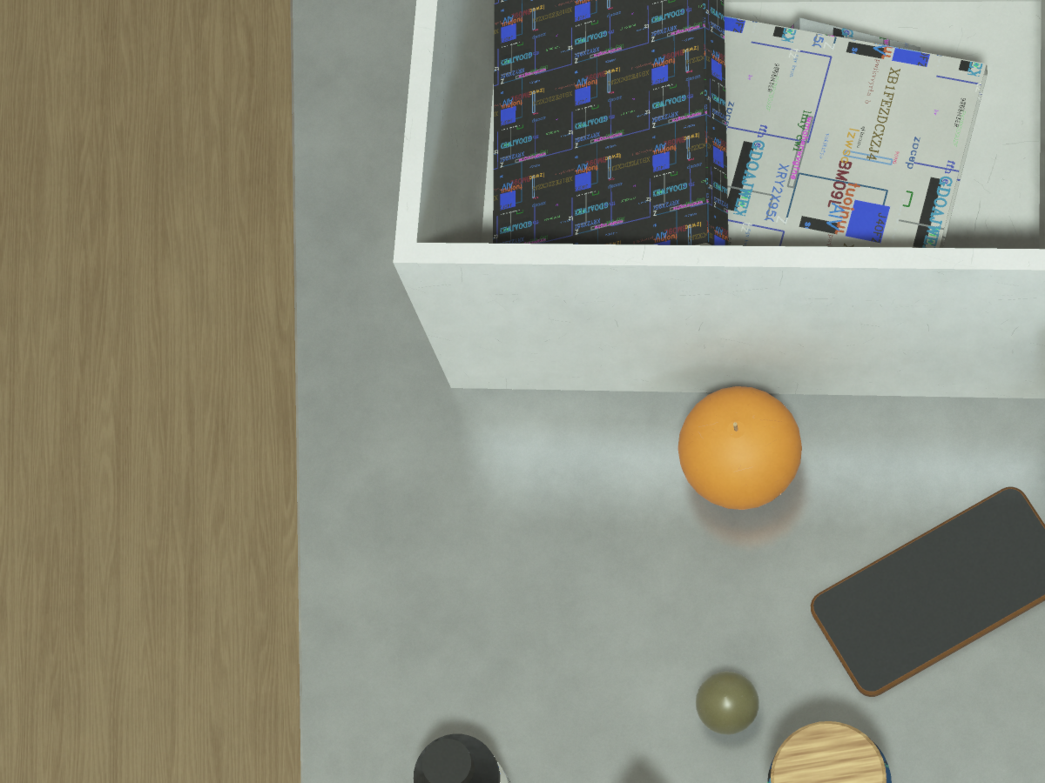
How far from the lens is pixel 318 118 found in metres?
2.02

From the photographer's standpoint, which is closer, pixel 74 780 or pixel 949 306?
pixel 949 306

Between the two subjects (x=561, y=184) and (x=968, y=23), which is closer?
(x=561, y=184)

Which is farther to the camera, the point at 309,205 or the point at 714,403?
the point at 309,205

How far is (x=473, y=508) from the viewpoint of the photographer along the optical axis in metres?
1.90

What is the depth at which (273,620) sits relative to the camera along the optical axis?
271.0 cm

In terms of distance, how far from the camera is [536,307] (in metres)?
1.78

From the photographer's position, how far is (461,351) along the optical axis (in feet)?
6.13

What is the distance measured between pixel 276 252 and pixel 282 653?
0.41m

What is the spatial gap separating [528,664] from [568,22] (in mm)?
414

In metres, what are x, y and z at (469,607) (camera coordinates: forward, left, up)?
(1.881, 0.034, -0.141)

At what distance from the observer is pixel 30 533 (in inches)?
109.20

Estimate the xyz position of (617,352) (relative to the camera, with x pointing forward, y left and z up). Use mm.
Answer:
(1850, -61, 25)

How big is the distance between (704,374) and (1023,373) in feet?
0.67

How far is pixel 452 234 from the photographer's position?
1.85 m

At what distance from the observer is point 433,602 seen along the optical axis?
74.23 inches

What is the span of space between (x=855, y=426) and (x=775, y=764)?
30.0 cm
